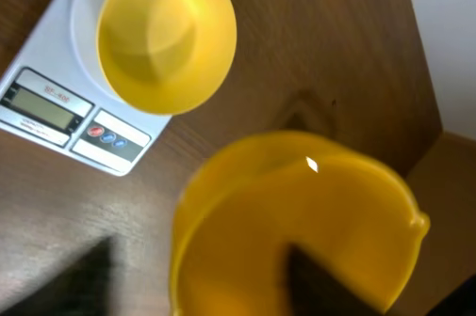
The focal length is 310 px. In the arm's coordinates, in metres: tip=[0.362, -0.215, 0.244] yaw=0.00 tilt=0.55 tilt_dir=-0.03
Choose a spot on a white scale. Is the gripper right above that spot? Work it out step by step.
White scale: pixel (54, 103)
Going straight down, the gripper lands at: (65, 82)
Gap right in the picture ≈ -0.013 m
Gap up in the picture ≈ -0.019 m
Picture right, in the arm's axes = (cos(yaw), sin(yaw)) = (cos(0.00), sin(0.00)) = (1.000, 0.000)
Picture up, in the arm's axes = (-sin(yaw), cos(yaw)) = (0.000, 1.000)
Move = gap right × picture right + gap up × picture up = -0.013 × (1.000, 0.000) + (-0.019) × (0.000, 1.000) = (-0.013, -0.019) m
Goal = tip + move = (0.362, -0.215) + (-0.013, -0.019) = (0.349, -0.234) m
Distance to move = √((-0.013)² + (-0.019)²) = 0.023 m
Lined up (within 0.02 m)? 0.023 ≥ 0.02, so no
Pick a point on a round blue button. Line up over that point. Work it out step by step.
Round blue button: pixel (107, 137)
Going straight down, the gripper lands at: (65, 82)
Gap right in the picture ≈ 0.030 m
Gap up in the picture ≈ -0.064 m
Picture right, in the arm's axes = (cos(yaw), sin(yaw)) = (cos(0.00), sin(0.00)) = (1.000, 0.000)
Picture up, in the arm's axes = (-sin(yaw), cos(yaw)) = (0.000, 1.000)
Move = gap right × picture right + gap up × picture up = 0.030 × (1.000, 0.000) + (-0.064) × (0.000, 1.000) = (0.030, -0.064) m
Goal = tip + move = (0.362, -0.215) + (0.030, -0.064) = (0.392, -0.279) m
Distance to move = √(0.030² + (-0.064)²) = 0.071 m
Lined up before moving (within 0.02 m)? 0.071 ≥ 0.02, so no
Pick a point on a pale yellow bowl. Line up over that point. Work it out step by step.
Pale yellow bowl: pixel (167, 29)
Going straight down, the gripper lands at: (65, 82)
Gap right in the picture ≈ 0.090 m
Gap up in the picture ≈ 0.042 m
Picture right, in the arm's axes = (cos(yaw), sin(yaw)) = (cos(0.00), sin(0.00)) = (1.000, 0.000)
Picture up, in the arm's axes = (-sin(yaw), cos(yaw)) = (0.000, 1.000)
Move = gap right × picture right + gap up × picture up = 0.090 × (1.000, 0.000) + 0.042 × (0.000, 1.000) = (0.090, 0.042) m
Goal = tip + move = (0.362, -0.215) + (0.090, 0.042) = (0.452, -0.173) m
Distance to move = √(0.090² + 0.042²) = 0.099 m
Lined up before moving (within 0.02 m)? 0.099 ≥ 0.02, so no
